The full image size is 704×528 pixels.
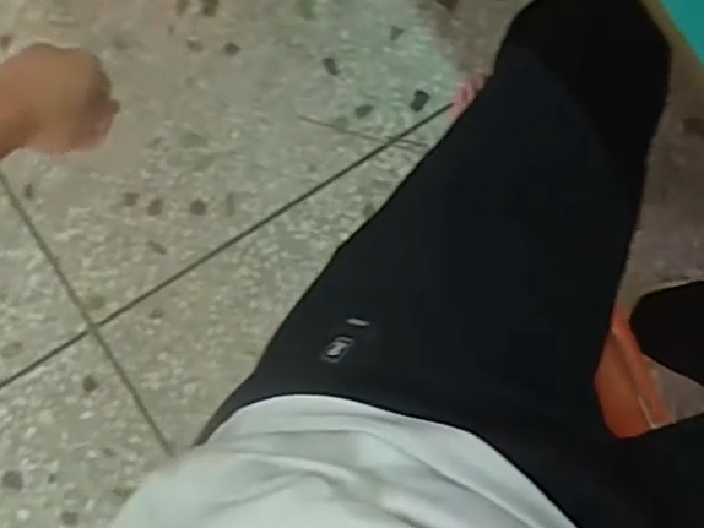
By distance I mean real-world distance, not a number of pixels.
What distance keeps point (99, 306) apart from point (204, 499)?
81.8 centimetres

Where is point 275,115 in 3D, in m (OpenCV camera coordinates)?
(-0.101, -0.214, 1.062)

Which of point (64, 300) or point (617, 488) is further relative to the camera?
point (64, 300)

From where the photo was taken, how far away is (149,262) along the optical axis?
1.110 meters

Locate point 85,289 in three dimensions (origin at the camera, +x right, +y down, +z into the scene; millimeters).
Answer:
(-356, 28, 1133)

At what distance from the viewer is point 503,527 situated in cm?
34.8

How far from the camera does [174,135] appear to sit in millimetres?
1091

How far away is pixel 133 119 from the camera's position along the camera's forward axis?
111.0 centimetres

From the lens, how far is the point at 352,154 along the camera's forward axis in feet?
3.403

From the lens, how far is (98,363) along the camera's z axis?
3.719 ft

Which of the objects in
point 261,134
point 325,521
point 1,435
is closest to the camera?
point 325,521

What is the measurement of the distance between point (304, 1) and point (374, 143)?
231mm

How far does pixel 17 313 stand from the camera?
1160mm

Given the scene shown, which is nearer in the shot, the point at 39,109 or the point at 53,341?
the point at 39,109

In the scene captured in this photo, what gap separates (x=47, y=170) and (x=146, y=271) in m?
0.210

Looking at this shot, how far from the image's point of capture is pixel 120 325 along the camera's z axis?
1.116m

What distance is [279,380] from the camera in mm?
468

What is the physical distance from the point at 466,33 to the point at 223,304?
51.4 centimetres

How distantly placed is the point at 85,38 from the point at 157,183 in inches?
9.23

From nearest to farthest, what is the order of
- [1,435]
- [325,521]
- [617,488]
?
[325,521] < [617,488] < [1,435]

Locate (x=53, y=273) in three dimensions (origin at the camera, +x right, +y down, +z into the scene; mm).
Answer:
(-400, 5, 1141)

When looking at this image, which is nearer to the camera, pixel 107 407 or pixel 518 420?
pixel 518 420

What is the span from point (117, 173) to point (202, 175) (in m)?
0.126
